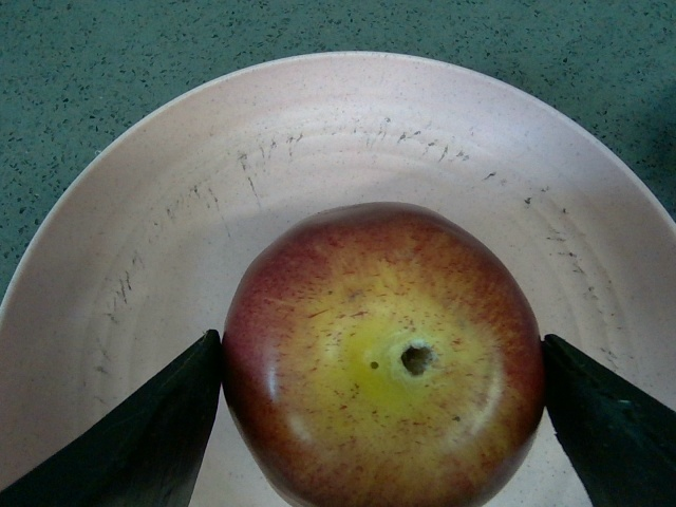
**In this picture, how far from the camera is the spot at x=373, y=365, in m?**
0.079 metres

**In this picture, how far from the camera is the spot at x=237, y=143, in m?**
0.171 metres

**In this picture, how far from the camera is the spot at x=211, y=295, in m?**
0.153 metres

